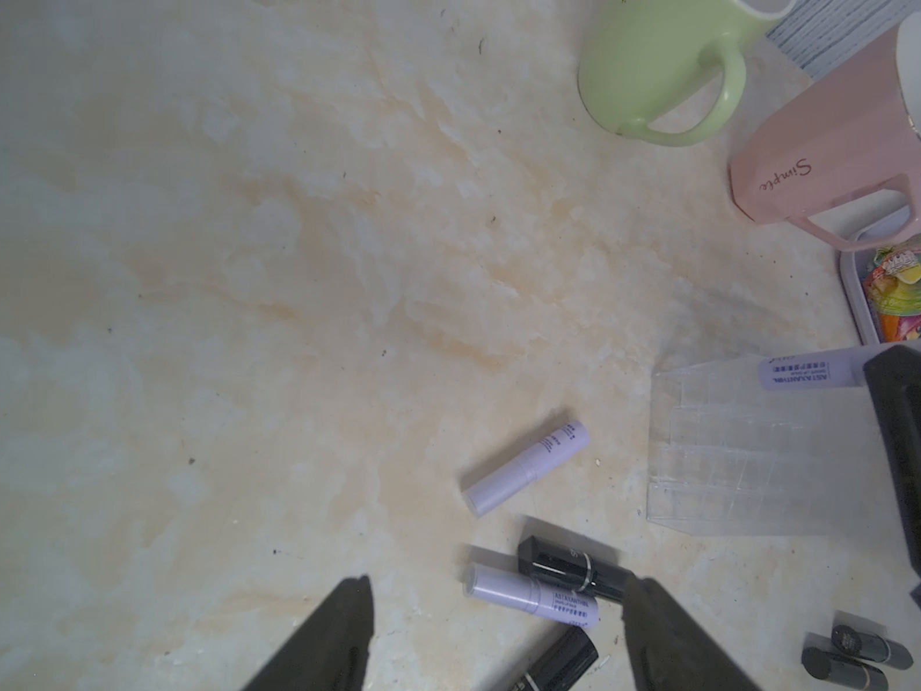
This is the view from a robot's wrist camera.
In the tool frame, the pink mug at (877, 124) is offset from the fingertips by 22.1 centimetres to the right, 10.5 centimetres up and 19.3 centimetres forward.
